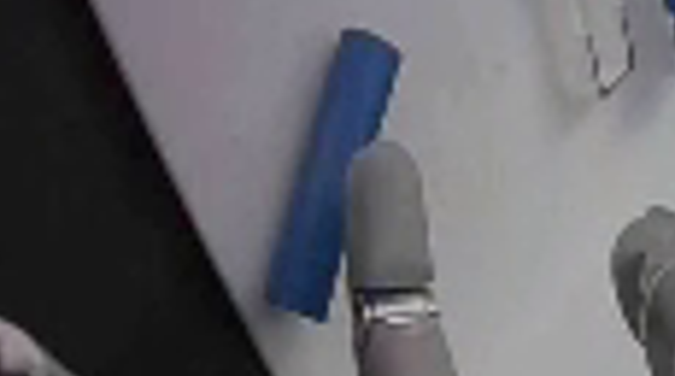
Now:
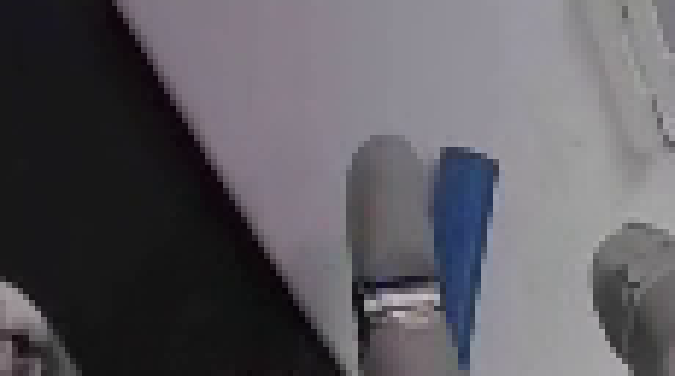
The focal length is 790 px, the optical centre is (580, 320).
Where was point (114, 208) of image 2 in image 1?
out of view
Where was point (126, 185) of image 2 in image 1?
out of view
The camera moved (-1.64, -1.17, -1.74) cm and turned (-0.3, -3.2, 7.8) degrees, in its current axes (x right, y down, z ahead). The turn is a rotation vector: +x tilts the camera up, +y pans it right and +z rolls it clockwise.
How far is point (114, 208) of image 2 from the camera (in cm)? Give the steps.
Same point in image 1: out of view, so can't triangulate
Depth by eye ~ 13.4 cm
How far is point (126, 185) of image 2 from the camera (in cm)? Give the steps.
Same point in image 1: out of view, so can't triangulate
Depth by eye ~ 13.6 cm
